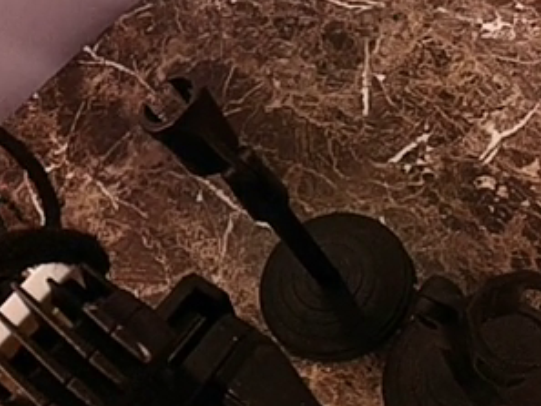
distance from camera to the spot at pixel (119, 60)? 683 mm
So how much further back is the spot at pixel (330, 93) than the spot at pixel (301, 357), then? 112 mm
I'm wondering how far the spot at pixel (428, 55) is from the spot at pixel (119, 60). 352 mm
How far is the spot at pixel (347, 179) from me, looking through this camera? 491 mm
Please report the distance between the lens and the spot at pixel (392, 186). 471 mm
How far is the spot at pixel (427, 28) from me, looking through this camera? 537 mm
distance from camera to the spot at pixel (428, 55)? 522 mm
